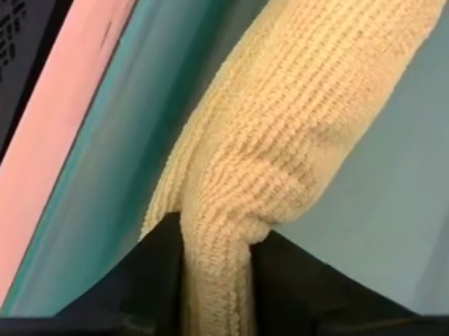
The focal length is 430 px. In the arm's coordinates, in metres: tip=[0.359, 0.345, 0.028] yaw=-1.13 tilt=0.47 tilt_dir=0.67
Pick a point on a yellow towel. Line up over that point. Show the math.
Yellow towel: at (300, 88)
Spot straight below the gripper: (204, 233)
Gap right in the image ≈ 0.020 m
Gap up in the image ≈ 0.030 m
Image right, in the arm's axes = (cos(yaw), sin(yaw)) = (cos(-1.13), sin(-1.13)) = (0.427, -0.904)
Image up, in the arm's axes = (-sin(yaw), cos(yaw)) = (0.904, 0.427)
Move = gap right * image right + gap up * image up = 0.020 * (0.427, -0.904) + 0.030 * (0.904, 0.427) = (0.036, -0.005) m
Target = tip + move = (0.359, 0.345) + (0.036, -0.005) = (0.395, 0.340) m
Length of the move = sqrt(0.036^2 + (-0.005)^2) = 0.036 m
Lined up to begin with (within 0.02 m)? 0.036 >= 0.02, so no
